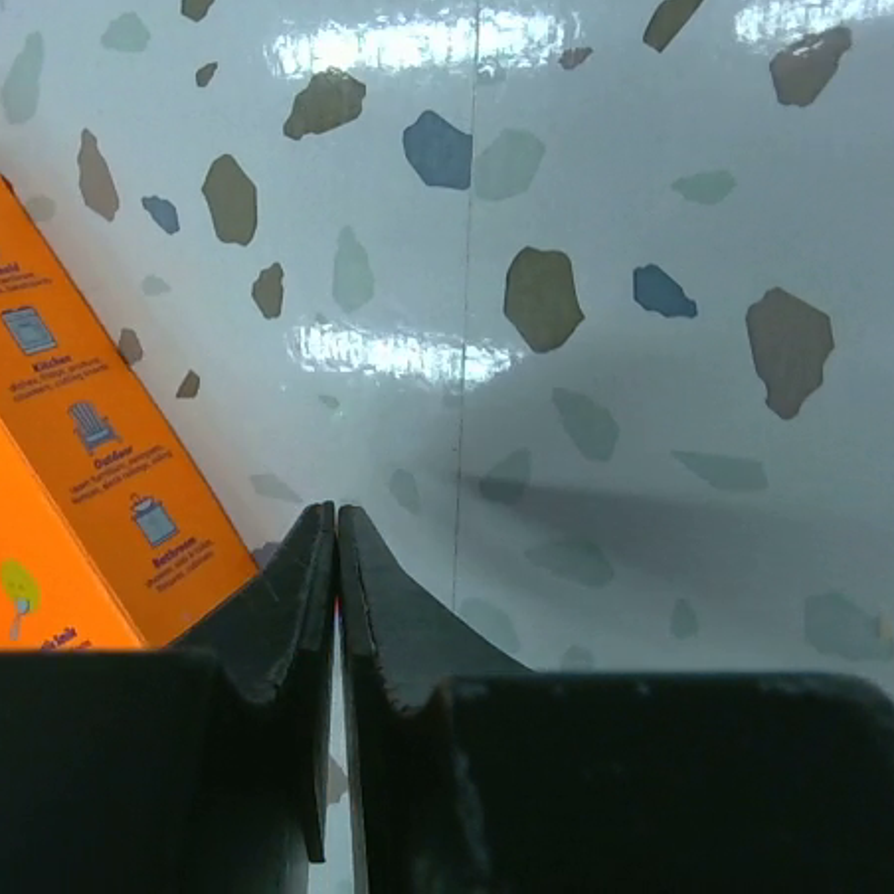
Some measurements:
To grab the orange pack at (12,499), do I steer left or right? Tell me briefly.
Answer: From what I can see, left.
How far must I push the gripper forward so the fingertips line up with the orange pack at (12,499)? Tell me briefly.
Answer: About 1.8cm along the axis.
